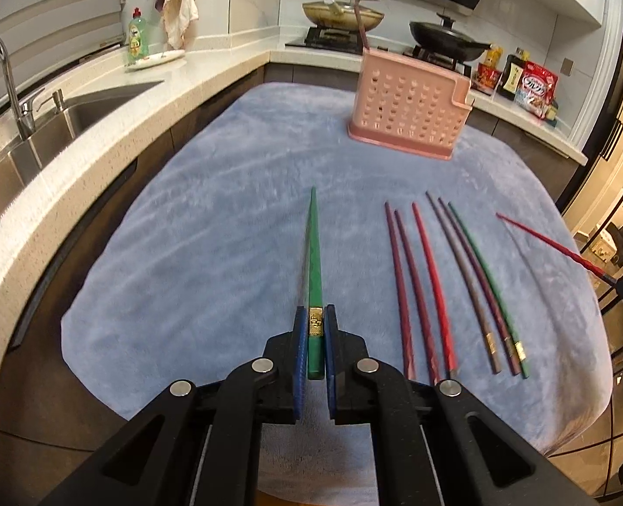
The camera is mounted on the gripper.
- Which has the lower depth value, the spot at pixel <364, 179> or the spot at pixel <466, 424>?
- the spot at pixel <466, 424>
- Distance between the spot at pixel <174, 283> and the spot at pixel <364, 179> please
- around 24.9 cm
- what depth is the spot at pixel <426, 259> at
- around 25.4 cm
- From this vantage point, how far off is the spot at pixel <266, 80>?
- around 73.0 cm
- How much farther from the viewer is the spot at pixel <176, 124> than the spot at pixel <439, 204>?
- around 5.9 cm
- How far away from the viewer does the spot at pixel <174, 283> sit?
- around 20.7 cm
